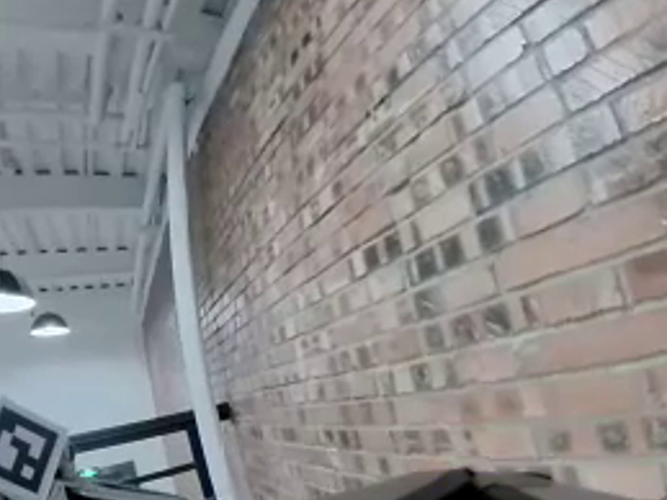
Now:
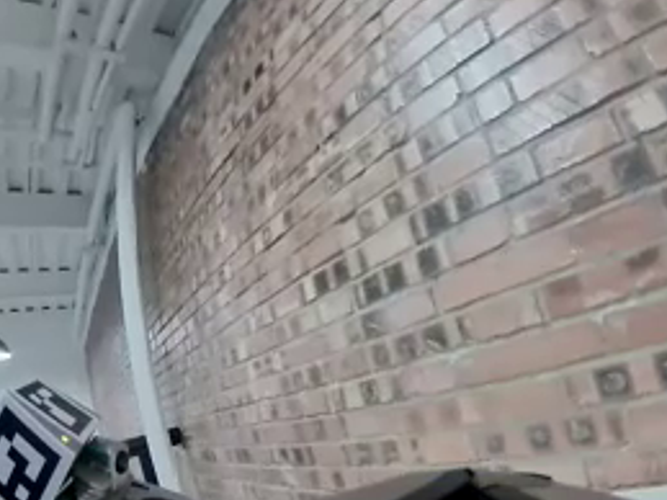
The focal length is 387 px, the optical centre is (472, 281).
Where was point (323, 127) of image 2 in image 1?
[373, 92]
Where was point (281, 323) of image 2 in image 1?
[330, 301]
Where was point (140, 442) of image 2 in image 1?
[188, 416]
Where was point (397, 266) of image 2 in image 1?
[455, 239]
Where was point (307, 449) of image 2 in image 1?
[354, 433]
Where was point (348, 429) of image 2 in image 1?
[397, 414]
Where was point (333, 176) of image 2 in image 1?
[385, 143]
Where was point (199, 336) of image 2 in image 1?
[248, 313]
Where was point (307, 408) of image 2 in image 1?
[355, 390]
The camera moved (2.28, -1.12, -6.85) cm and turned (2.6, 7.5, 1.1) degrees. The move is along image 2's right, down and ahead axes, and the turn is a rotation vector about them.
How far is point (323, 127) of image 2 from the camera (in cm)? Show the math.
In image 1: (373, 92)
Lens distortion: too large to triangulate
Depth by eye ≈ 77.9 cm
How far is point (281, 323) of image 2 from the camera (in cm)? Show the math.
In image 1: (330, 301)
Lens distortion: too large to triangulate
Depth by eye ≈ 88.9 cm
